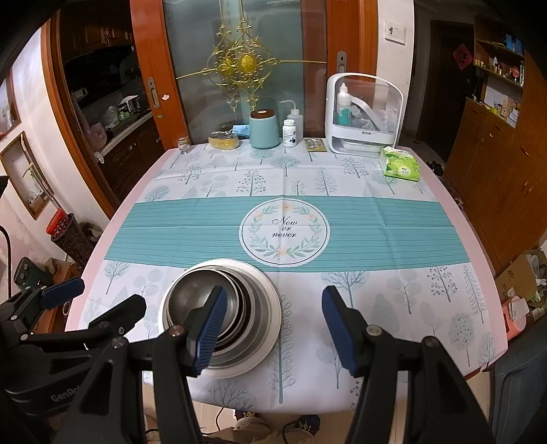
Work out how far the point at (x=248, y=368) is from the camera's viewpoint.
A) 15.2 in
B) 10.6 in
B)
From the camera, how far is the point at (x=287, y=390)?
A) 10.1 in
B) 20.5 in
A)
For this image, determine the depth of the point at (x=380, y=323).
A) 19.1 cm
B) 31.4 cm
B)
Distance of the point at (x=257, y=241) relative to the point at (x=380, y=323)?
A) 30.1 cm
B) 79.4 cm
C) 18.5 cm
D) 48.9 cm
A)
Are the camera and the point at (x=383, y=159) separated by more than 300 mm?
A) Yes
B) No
A)
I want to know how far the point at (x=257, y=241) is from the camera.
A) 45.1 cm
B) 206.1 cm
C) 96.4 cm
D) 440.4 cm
A)
